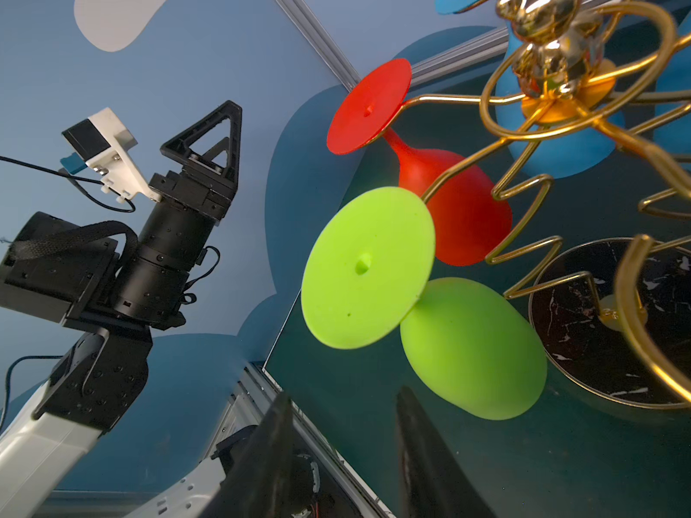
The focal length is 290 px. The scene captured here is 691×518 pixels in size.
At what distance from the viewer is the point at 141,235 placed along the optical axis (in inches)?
10.30

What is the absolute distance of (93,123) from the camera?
236 millimetres

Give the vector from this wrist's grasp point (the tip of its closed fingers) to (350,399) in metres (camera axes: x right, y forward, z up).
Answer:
(0.011, 0.390, -0.166)

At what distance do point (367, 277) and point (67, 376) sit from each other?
0.890 ft

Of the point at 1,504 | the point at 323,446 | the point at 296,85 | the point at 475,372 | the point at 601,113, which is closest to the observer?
the point at 601,113

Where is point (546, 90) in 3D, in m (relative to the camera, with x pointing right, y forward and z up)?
(0.086, 0.123, 0.068)

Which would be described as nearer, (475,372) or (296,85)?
(475,372)

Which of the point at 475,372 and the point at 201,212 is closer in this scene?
the point at 475,372

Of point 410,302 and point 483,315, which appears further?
point 483,315

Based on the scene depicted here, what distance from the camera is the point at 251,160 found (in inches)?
25.51

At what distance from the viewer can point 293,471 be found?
1.389ft

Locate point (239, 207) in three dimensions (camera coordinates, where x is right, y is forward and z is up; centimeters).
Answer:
(-24.2, 65.2, 11.1)

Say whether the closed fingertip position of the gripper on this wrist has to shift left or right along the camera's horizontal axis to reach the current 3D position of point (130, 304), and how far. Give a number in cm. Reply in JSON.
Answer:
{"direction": "left", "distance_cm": 18.5}

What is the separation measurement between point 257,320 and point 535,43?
28.15 inches

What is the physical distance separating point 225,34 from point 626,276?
738 millimetres

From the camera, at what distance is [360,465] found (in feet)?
1.415

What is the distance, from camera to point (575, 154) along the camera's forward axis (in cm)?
24.3

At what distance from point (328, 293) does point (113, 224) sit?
0.210 metres

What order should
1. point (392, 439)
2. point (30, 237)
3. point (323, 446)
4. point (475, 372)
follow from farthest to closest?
point (323, 446)
point (392, 439)
point (30, 237)
point (475, 372)

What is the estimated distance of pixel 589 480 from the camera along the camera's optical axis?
28.4 cm

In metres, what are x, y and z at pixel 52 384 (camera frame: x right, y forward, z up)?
(-0.249, 0.250, -0.100)

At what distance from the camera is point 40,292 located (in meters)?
0.221

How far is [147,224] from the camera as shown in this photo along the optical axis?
262 millimetres

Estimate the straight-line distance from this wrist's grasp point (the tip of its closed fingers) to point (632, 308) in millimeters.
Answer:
84

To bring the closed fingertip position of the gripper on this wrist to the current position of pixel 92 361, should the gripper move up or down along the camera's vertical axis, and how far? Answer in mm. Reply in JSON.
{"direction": "down", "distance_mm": 36}

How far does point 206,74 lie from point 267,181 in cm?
23.3

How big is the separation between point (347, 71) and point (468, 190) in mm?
621
